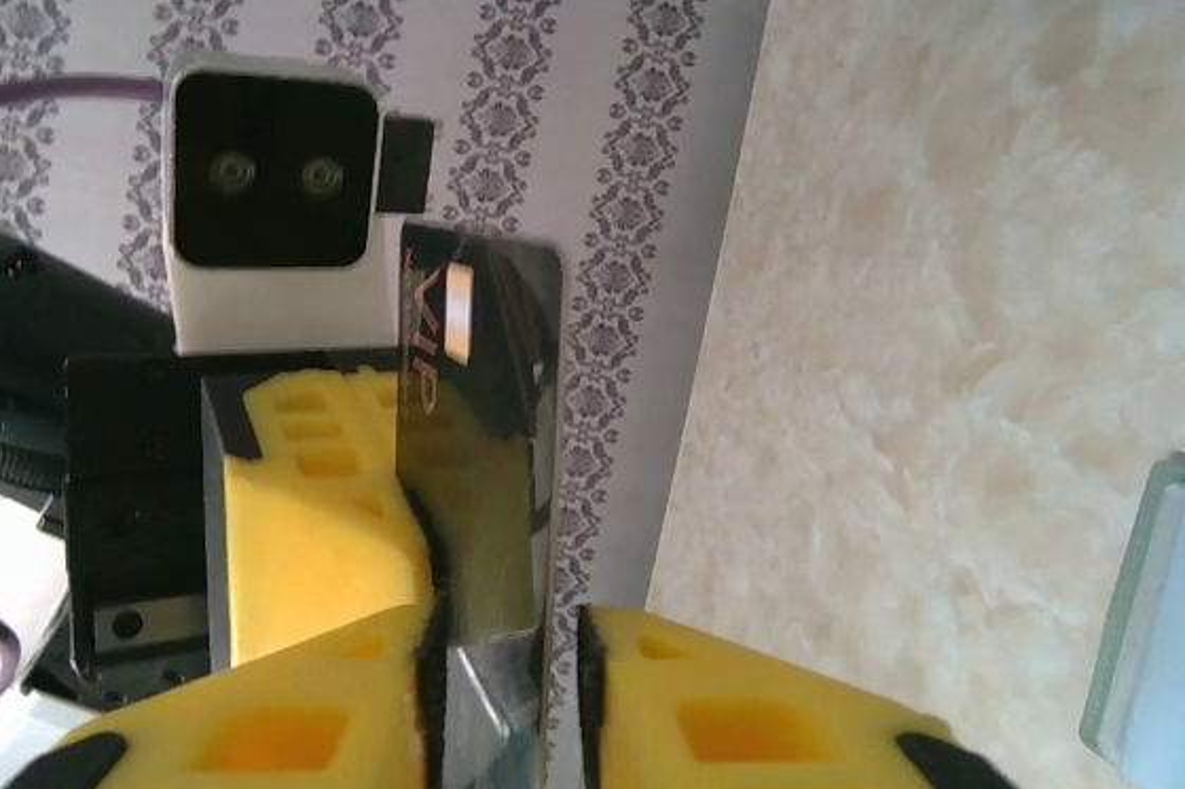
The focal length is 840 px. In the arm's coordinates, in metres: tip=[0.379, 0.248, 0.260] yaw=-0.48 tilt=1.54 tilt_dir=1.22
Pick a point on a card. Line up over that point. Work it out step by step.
Card: pixel (477, 428)
Going straight down, the gripper lands at: (520, 646)
Gap right in the image ~ 0.016 m, ignoring height (the point only appears left of the landing spot because of the viewpoint)
Gap up in the image ~ 0.016 m
Image right, in the arm's axes = (cos(yaw), sin(yaw)) = (cos(-0.48), sin(-0.48)) = (0.887, -0.462)
Image up, in the arm's axes = (-sin(yaw), cos(yaw)) = (0.462, 0.887)
Move = gap right * image right + gap up * image up = 0.016 * (0.887, -0.462) + 0.016 * (0.462, 0.887) = (0.022, 0.007) m
New position = tip + move = (0.379, 0.248) + (0.022, 0.007) = (0.401, 0.255) m
Distance to move = sqrt(0.022**2 + 0.007**2) = 0.023 m
Lined up to begin with (within 0.02 m)? 0.023 >= 0.02, so no
